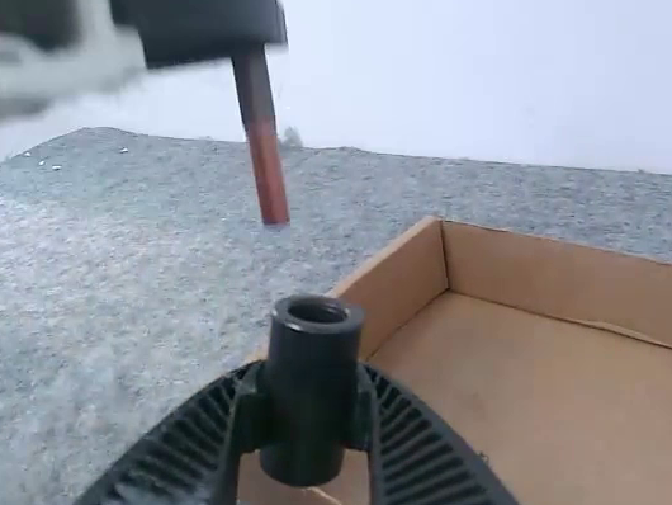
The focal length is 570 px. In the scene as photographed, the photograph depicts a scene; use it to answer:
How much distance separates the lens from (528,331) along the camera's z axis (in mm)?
247

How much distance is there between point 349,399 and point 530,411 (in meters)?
0.122

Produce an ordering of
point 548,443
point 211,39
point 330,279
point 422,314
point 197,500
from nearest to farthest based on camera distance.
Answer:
1. point 197,500
2. point 211,39
3. point 548,443
4. point 422,314
5. point 330,279

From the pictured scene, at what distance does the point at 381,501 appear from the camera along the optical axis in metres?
0.083

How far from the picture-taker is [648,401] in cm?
20.5

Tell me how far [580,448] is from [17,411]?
0.745 feet

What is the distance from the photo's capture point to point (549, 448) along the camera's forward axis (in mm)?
194

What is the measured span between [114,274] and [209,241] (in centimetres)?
6.0

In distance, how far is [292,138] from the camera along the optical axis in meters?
0.515

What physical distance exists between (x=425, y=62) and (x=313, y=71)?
0.100 meters

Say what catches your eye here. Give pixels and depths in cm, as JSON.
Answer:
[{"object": "black sleeve", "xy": [310, 391], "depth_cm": 10.8}]

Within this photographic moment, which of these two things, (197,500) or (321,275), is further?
(321,275)

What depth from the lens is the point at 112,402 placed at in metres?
0.245

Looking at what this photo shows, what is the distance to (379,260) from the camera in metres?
0.239

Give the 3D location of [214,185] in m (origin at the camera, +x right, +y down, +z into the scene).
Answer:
(-0.096, -0.053, 0.457)

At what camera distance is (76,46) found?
0.329 feet

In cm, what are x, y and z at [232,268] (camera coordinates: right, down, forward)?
(-6.1, 0.9, 33.6)

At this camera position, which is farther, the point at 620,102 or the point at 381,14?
the point at 381,14
